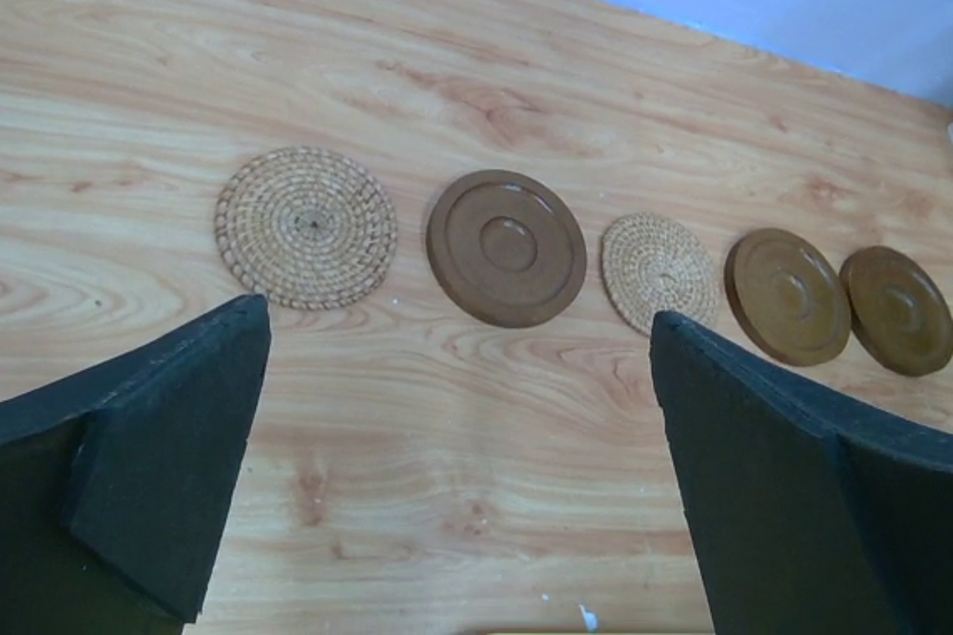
does the tan woven coaster at x=307, y=228 fall within 20 centimetres of gripper tips
(a) No (b) Yes
(a)

does the ringed dark coaster at x=783, y=290 fall within 23 centimetres of gripper tips
(a) Yes (b) No
(b)

does the dark brown coaster at x=508, y=257 fall within 10 centimetres of gripper tips
(a) No (b) Yes
(a)

